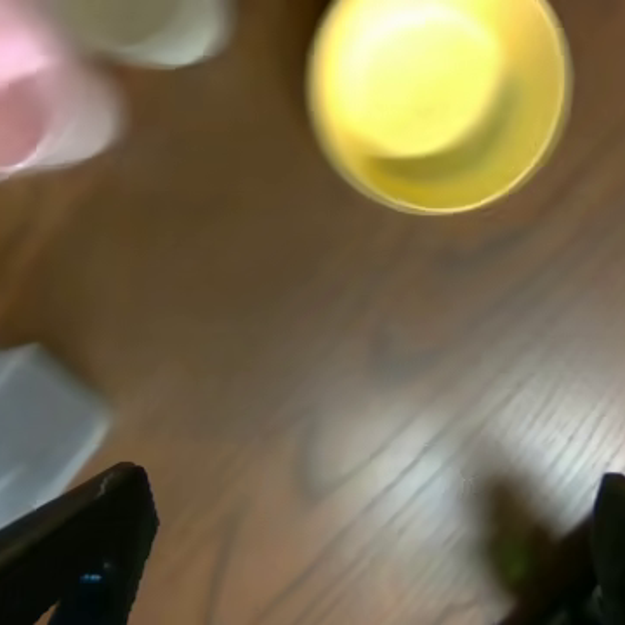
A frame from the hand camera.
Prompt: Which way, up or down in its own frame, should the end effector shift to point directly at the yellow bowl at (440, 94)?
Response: up

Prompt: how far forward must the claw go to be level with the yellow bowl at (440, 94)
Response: 256mm

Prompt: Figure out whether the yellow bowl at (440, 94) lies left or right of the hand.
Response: right

